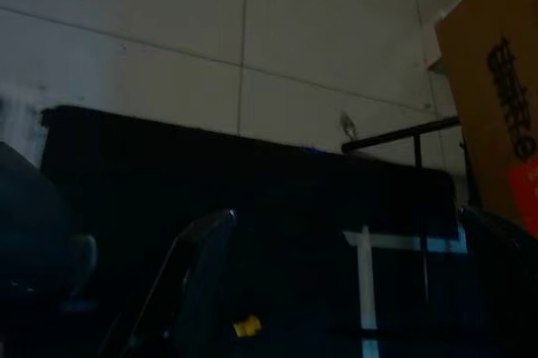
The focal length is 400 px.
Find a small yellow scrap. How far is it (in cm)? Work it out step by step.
Location: (249, 326)
Edges: (236, 333), (259, 321)
Size in the image = √((259 − 236)² + (333 − 321)²) = 26 px
True size ≈ 4.4 cm
Depth = focal length × true size ÷ size in the image = 400 × 4.4 ÷ 26 = 67.7 cm
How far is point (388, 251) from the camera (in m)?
0.90
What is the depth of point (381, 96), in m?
1.06
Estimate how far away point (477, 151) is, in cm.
51.5
